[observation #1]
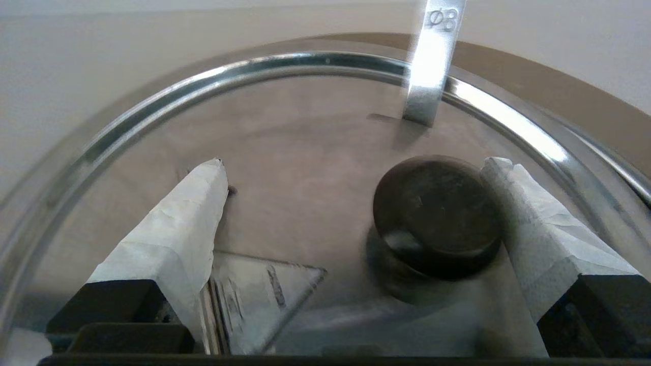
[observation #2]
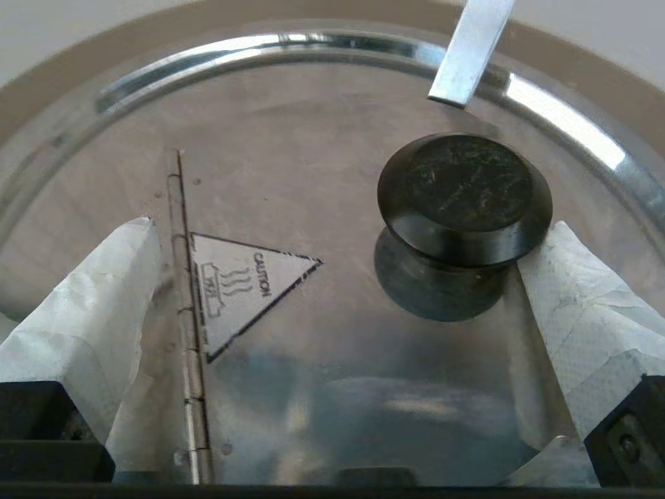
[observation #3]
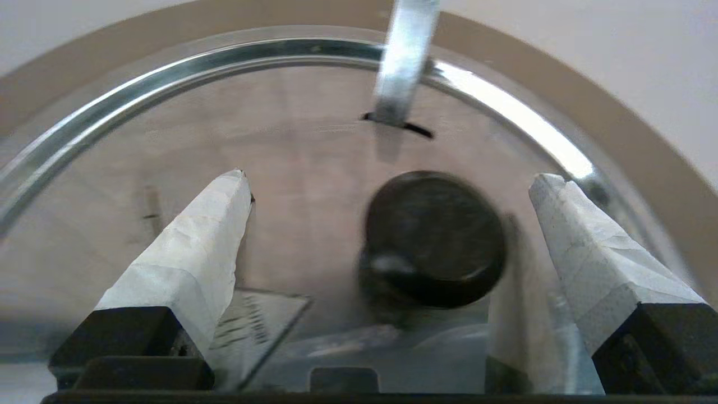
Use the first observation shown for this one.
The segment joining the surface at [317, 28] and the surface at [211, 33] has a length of 7.1 centimeters.
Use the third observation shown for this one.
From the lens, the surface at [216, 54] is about 16.1 centimeters away.
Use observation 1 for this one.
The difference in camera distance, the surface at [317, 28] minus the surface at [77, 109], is 3.9 centimeters.
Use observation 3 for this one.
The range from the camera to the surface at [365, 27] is 17.8 centimeters.
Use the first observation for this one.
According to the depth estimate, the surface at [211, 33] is 22.1 centimeters from the camera.
